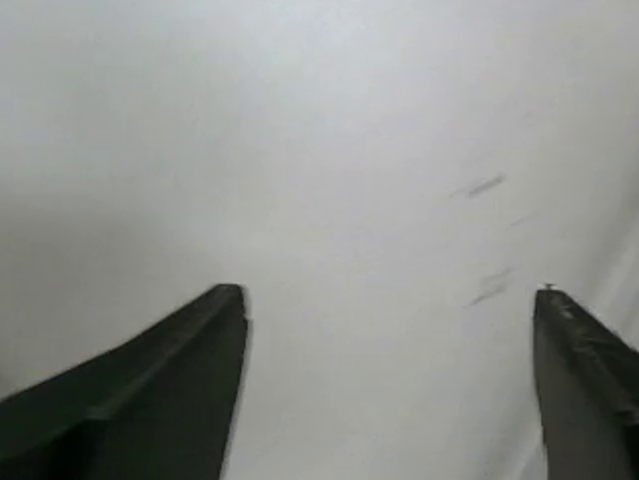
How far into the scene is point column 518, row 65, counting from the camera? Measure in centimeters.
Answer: 36.9 cm
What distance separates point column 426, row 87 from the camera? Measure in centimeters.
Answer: 36.0 cm
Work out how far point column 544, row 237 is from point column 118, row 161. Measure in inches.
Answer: 8.1 in
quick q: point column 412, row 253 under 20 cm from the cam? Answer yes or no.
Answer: no
